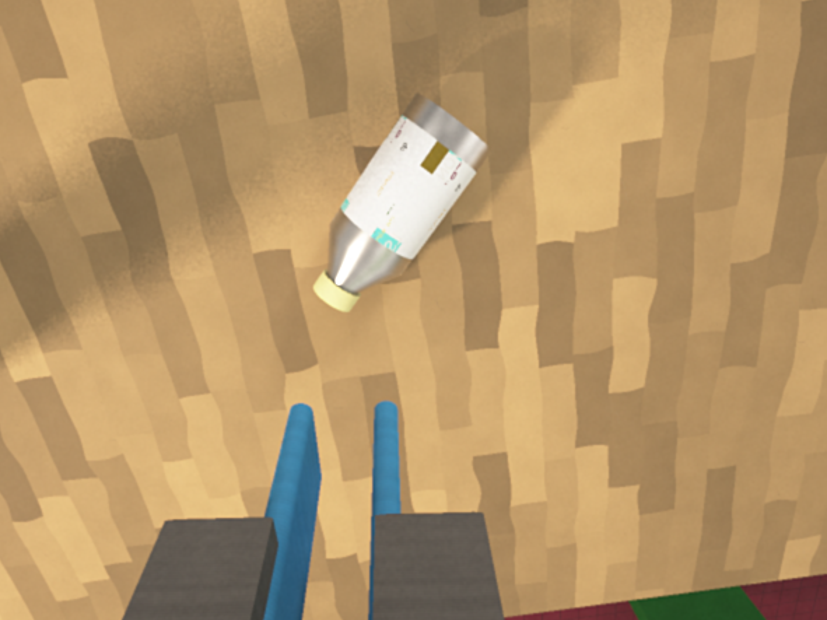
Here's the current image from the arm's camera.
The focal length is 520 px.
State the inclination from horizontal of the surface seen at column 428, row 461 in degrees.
about 0 degrees
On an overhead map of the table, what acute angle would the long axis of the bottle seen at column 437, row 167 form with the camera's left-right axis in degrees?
about 54 degrees
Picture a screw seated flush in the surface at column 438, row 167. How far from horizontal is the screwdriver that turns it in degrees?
about 82 degrees
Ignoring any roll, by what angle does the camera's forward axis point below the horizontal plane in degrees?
about 69 degrees
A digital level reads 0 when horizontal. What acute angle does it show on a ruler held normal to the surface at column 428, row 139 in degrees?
about 70 degrees
